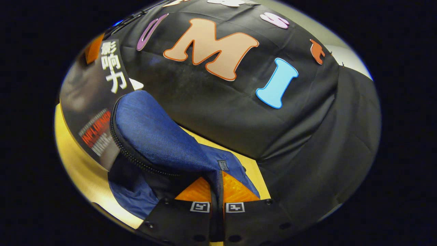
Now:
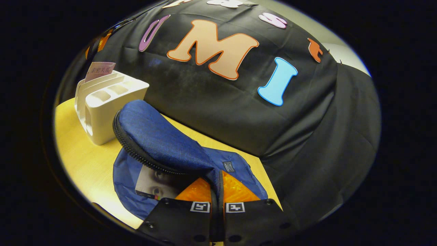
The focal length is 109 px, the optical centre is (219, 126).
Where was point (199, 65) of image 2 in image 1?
[196, 64]
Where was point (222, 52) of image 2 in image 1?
[219, 51]
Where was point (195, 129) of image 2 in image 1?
[190, 130]
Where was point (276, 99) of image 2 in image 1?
[275, 101]
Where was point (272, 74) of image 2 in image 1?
[272, 75]
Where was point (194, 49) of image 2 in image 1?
[191, 48]
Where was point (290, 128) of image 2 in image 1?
[288, 131]
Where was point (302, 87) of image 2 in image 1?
[302, 90]
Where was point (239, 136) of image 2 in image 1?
[235, 138]
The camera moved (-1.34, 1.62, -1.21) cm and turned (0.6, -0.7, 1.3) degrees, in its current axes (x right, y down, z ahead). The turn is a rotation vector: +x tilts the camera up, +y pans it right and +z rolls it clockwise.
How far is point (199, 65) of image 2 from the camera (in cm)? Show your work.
In image 1: (196, 64)
Lens distortion: too large to triangulate
Estimated depth ≈ 42.0 cm
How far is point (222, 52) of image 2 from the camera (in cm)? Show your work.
In image 1: (219, 51)
Lens distortion: too large to triangulate
Estimated depth ≈ 37.7 cm
